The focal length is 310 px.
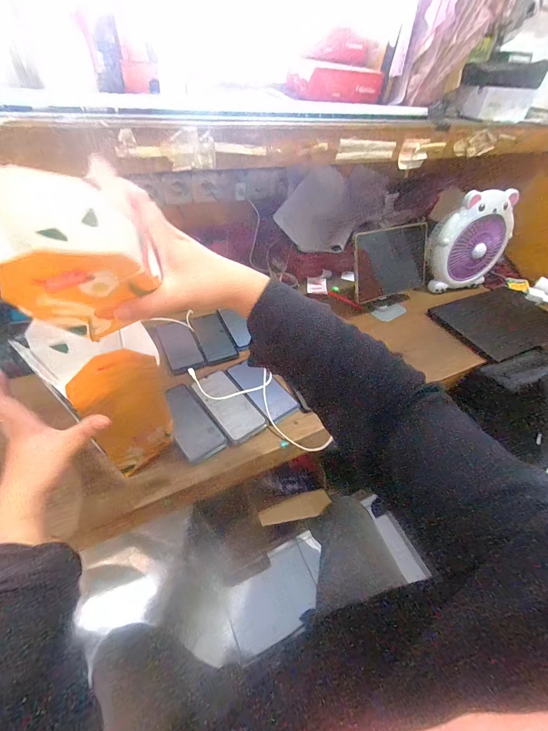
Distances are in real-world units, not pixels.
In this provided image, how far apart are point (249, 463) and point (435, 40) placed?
0.952 m

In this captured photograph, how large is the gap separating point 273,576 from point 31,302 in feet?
3.610

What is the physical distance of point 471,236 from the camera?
808 mm

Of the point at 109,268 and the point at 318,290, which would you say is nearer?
the point at 109,268

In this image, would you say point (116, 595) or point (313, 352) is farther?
point (116, 595)

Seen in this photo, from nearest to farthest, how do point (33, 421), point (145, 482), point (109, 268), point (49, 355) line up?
1. point (109, 268)
2. point (33, 421)
3. point (49, 355)
4. point (145, 482)

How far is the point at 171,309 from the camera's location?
272 millimetres

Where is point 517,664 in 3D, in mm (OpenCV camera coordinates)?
(253, 310, 320)

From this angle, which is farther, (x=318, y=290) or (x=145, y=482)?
(x=318, y=290)

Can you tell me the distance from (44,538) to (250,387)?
0.379 m

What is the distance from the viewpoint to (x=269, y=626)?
3.102 feet

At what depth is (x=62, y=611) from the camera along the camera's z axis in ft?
0.944

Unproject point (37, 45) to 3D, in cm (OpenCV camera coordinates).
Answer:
(-42.6, -57.6, 55.4)

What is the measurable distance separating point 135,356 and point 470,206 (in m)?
0.860

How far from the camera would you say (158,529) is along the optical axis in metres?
0.780

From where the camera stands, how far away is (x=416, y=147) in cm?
63.9

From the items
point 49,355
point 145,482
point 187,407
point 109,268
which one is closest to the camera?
point 109,268

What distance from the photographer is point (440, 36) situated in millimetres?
598

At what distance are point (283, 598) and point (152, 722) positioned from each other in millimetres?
494

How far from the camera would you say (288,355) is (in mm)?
466

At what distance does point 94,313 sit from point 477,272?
0.998 m

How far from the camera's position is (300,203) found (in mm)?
848

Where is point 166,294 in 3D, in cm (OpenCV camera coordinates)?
(-9.2, -6.1, 26.4)
